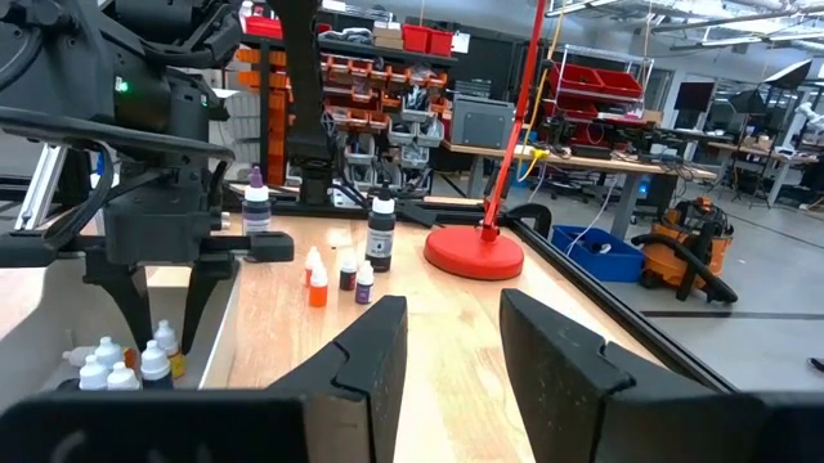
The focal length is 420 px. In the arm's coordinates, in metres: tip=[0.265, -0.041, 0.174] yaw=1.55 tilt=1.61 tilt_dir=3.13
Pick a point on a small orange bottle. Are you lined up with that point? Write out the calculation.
Small orange bottle: pixel (318, 284)
Going straight down, the gripper lands: below the picture
Offset right in the picture ≈ -0.096 m
Offset up in the picture ≈ 0.304 m
Picture right, in the arm's axes = (cos(yaw), sin(yaw)) = (cos(1.55), sin(1.55)) = (0.021, 1.000)
Picture up, in the arm's axes = (-sin(yaw), cos(yaw)) = (-1.000, 0.021)
Move = offset right × picture right + offset up × picture up = -0.096 × (0.021, 1.000) + 0.304 × (-1.000, 0.021) = (-0.306, -0.090) m
Target = tip + move = (0.265, -0.041) + (-0.306, -0.090) = (-0.041, -0.131) m
Distance to move = √((-0.306)² + (-0.090)²) = 0.319 m
Lined up (within 0.02 m)? 0.319 ≥ 0.02, so no
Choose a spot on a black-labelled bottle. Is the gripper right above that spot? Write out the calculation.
Black-labelled bottle: pixel (381, 216)
Going straight down, the gripper lands: below the picture
Offset right in the picture ≈ -0.041 m
Offset up in the picture ≈ 0.404 m
Picture right, in the arm's axes = (cos(yaw), sin(yaw)) = (cos(1.55), sin(1.55)) = (0.021, 1.000)
Picture up, in the arm's axes = (-sin(yaw), cos(yaw)) = (-1.000, 0.021)
Move = offset right × picture right + offset up × picture up = -0.041 × (0.021, 1.000) + 0.404 × (-1.000, 0.021) = (-0.405, -0.033) m
Target = tip + move = (0.265, -0.041) + (-0.405, -0.033) = (-0.140, -0.074) m
Distance to move = √((-0.405)² + (-0.033)²) = 0.406 m
Lined up (within 0.02 m)? 0.406 ≥ 0.02, so no
